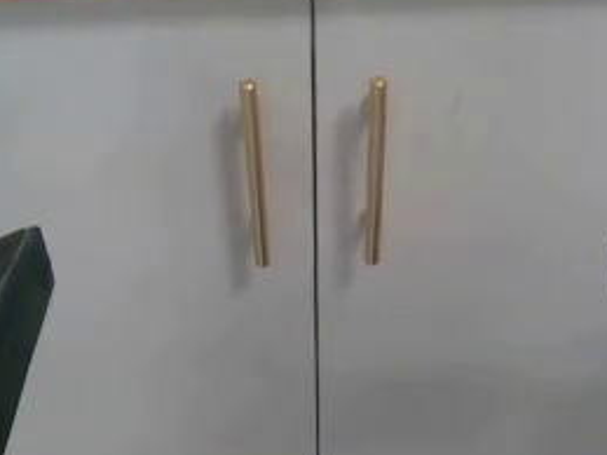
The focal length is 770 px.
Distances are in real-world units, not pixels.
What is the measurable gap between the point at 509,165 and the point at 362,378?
0.223 metres

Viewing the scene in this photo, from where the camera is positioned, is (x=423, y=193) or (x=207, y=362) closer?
(x=423, y=193)

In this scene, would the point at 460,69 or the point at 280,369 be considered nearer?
the point at 460,69

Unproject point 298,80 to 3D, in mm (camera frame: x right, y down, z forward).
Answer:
(-4, -85, 455)

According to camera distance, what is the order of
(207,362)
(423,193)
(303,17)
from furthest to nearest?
1. (207,362)
2. (423,193)
3. (303,17)

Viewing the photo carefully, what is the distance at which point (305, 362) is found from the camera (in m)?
0.609

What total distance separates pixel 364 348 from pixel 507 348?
0.114 meters

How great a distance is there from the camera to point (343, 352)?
23.79 inches

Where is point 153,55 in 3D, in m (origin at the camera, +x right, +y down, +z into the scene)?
(-0.087, -0.097, 0.440)

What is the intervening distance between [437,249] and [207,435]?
27.4 cm

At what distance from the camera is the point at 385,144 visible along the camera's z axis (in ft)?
1.501

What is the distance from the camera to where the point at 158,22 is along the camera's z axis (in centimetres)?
42.8

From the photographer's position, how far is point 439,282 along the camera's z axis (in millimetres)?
561

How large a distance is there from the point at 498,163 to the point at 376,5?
134 mm

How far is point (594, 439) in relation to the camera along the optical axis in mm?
685

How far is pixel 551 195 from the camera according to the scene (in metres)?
0.514

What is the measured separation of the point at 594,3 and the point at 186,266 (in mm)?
305

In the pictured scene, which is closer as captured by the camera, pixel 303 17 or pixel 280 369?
pixel 303 17

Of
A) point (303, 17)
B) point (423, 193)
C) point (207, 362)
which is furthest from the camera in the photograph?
point (207, 362)

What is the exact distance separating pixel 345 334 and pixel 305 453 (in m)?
0.159

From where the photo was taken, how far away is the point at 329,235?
1.735 feet

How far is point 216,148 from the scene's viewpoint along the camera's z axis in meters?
0.480

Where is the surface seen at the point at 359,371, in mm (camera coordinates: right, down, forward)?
(44, 118, 619)
